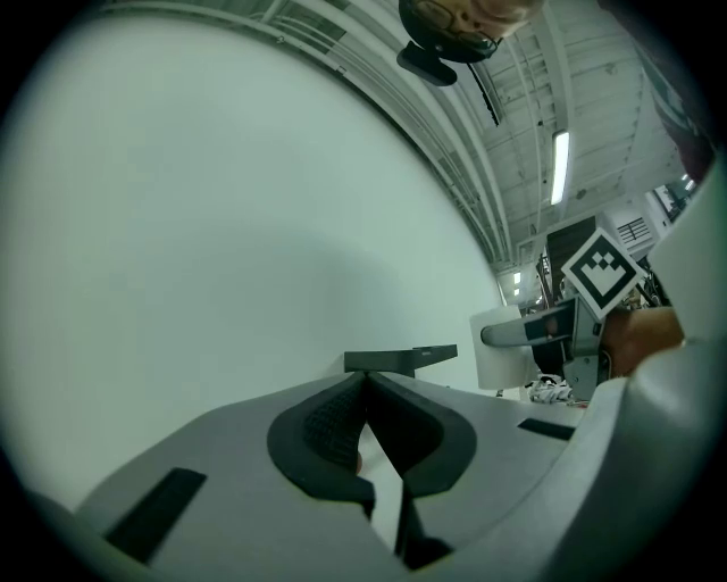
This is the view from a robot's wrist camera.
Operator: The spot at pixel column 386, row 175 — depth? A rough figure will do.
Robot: 0.55 meters
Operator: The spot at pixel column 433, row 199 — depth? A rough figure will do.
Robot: 0.97 meters
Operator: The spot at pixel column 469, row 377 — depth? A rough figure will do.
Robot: 0.59 meters
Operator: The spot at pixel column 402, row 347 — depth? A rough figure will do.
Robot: 0.33 meters
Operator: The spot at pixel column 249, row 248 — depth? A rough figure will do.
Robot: 0.18 meters
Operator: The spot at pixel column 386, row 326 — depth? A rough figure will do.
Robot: 0.31 meters
